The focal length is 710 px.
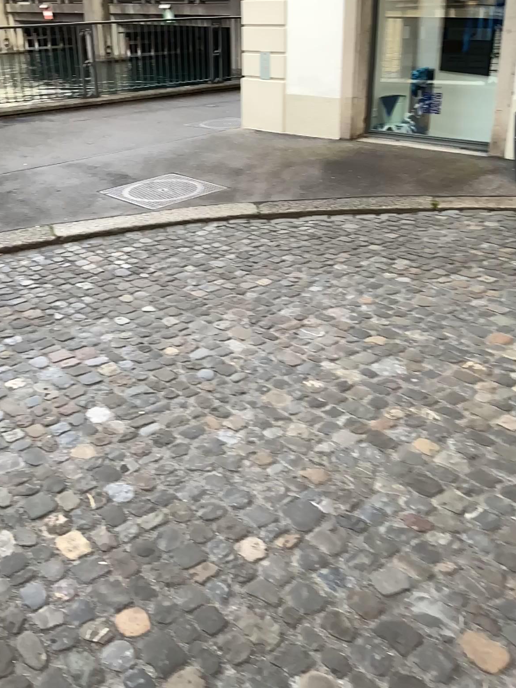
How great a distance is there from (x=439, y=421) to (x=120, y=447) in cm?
118

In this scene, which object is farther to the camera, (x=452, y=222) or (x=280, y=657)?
(x=452, y=222)

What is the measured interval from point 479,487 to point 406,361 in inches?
35.5

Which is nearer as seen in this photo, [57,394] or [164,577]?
[164,577]

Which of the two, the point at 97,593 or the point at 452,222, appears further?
the point at 452,222

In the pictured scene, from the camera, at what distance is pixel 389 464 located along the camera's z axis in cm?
243

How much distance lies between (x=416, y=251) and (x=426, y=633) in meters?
3.01

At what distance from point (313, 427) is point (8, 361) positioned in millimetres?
1548

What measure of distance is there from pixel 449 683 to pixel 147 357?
2.00 metres

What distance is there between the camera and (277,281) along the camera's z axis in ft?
13.4

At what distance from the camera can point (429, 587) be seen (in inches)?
75.7

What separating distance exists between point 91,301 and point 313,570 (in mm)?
2410

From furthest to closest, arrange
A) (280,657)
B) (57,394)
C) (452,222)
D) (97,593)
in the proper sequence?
(452,222) → (57,394) → (97,593) → (280,657)

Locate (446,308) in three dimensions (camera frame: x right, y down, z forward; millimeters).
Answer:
(958, -182, 3621)

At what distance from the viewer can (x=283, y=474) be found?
2.41 m

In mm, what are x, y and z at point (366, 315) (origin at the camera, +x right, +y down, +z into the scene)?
(549, -147, 3590)

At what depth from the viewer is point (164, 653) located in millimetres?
1760

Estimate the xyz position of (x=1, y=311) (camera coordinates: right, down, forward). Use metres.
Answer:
(-1.42, -0.18, 3.91)

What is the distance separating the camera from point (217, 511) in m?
2.25

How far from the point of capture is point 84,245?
4.93m

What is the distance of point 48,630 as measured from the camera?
72.7 inches

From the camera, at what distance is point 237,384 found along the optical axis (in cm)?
299

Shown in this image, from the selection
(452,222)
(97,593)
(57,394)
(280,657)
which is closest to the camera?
(280,657)
